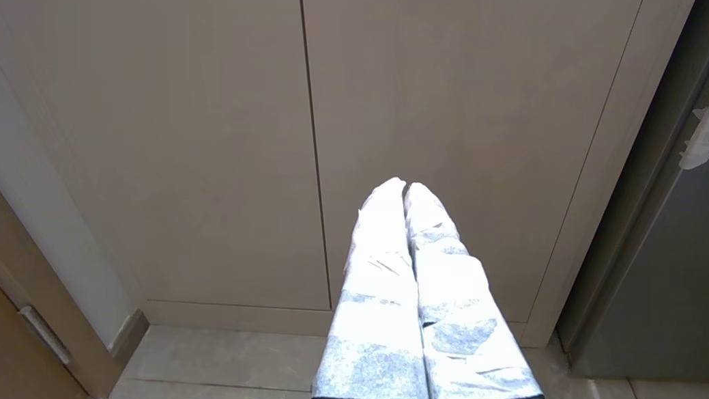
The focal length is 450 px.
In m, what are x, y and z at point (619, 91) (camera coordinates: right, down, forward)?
(0.392, -0.160, 0.671)

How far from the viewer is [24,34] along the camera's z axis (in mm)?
684

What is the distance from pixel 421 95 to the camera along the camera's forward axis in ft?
2.296

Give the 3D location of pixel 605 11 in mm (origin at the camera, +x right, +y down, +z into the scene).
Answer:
(333, -249, 607)

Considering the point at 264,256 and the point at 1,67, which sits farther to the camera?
the point at 264,256

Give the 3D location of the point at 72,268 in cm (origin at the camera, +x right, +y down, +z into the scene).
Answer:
(-55.4, 13.4, 88.3)

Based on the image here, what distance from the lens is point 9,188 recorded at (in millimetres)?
732

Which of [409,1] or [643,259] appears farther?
[643,259]

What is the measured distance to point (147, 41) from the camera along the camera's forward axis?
68.0cm

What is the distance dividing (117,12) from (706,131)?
832mm

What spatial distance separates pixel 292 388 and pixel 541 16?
86.1cm

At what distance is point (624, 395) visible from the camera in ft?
3.195

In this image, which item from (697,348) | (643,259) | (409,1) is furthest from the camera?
(697,348)

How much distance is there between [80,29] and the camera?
674 millimetres

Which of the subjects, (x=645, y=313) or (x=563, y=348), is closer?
(x=645, y=313)

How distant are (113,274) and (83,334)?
5.87 inches

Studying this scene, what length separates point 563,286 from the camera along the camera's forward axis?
92.4 cm

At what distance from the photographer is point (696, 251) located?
731 mm

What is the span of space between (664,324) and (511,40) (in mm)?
635

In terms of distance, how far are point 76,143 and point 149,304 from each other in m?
0.449

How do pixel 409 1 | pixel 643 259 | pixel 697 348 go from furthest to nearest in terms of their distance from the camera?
pixel 697 348 > pixel 643 259 > pixel 409 1

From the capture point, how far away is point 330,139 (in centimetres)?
76.0

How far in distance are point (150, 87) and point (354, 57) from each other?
0.327m
